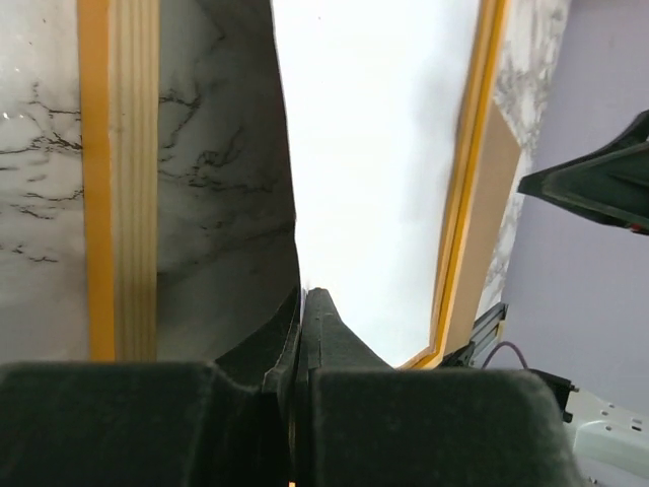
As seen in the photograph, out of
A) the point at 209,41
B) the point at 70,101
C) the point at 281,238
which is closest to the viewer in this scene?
the point at 70,101

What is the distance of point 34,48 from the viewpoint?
108mm

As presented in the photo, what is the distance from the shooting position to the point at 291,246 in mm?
217

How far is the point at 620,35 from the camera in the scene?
64.0 centimetres

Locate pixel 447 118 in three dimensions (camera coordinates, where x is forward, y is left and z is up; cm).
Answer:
(32.7, -10.0, 10.8)

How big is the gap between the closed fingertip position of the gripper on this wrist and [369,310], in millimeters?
153

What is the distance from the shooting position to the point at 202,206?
164mm

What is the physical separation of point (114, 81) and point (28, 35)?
0.024 metres

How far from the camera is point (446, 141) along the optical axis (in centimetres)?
33.5

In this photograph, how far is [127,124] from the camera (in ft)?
0.378

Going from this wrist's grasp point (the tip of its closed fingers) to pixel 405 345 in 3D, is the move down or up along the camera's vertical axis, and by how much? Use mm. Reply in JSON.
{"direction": "down", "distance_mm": 69}

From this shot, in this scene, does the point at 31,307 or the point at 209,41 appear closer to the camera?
the point at 31,307

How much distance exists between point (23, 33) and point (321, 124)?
0.130 meters

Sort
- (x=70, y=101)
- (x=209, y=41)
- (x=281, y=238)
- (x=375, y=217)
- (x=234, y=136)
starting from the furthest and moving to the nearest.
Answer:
(x=375, y=217), (x=281, y=238), (x=234, y=136), (x=209, y=41), (x=70, y=101)

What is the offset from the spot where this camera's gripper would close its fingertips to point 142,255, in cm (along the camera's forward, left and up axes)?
(-2.0, 5.4, 1.7)

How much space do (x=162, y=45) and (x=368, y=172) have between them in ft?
0.485

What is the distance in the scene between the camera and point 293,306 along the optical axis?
0.392 feet

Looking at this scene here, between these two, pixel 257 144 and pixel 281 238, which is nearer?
pixel 257 144

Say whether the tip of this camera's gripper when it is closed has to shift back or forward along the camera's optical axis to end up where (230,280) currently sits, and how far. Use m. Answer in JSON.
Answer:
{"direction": "forward", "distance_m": 0.038}

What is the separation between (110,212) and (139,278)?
2.4 centimetres

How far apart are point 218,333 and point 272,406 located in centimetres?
14.6

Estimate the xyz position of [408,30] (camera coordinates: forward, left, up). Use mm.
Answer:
(255, -52, 141)

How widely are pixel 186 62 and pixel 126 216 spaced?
6.3 centimetres

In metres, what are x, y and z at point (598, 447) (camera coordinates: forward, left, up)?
(0.435, -0.301, -0.221)

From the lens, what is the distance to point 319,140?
210 millimetres

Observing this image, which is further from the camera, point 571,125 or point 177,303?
point 571,125

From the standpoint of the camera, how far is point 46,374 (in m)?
0.033
